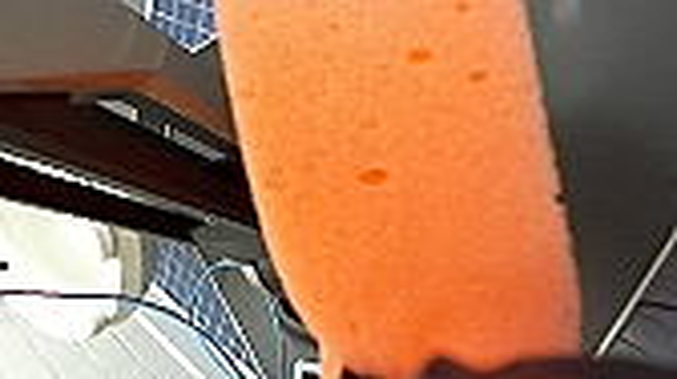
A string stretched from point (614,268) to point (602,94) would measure 5.5 inches.
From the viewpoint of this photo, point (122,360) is 38.2 inches away.
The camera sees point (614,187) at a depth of 10.9 inches.
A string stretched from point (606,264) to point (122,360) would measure 44.4 inches.
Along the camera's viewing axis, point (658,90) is 10.2 inches out.
